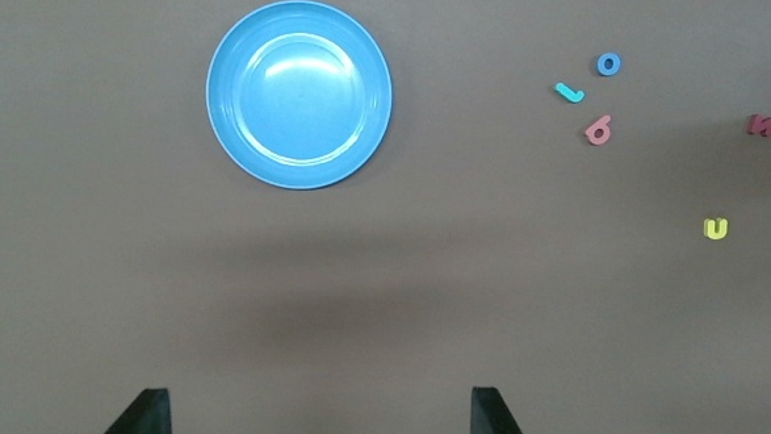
The straight-line distance between the gripper tips and the blue plate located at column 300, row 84 is 44.5 centimetres.
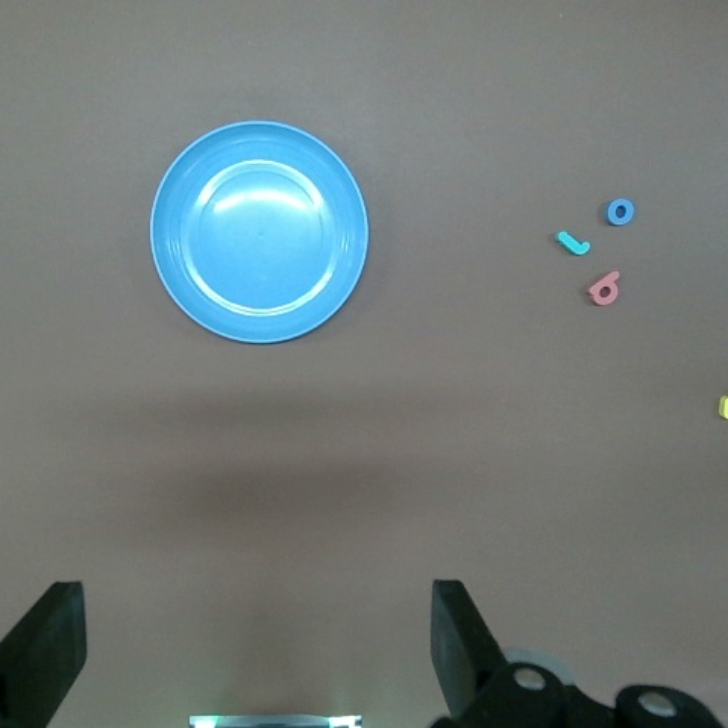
The straight-line distance between the gripper tips and the blue plate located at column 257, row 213 is 44.1 centimetres.
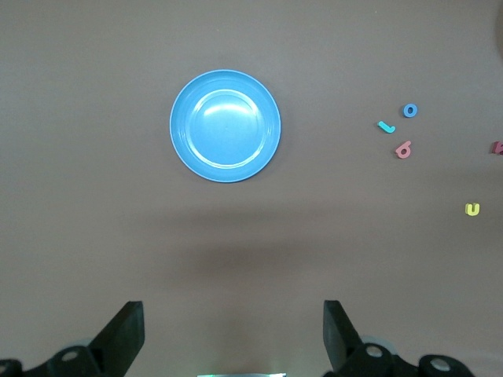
The straight-line distance between the gripper tips and the blue plate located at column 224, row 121 is 44.3 centimetres.
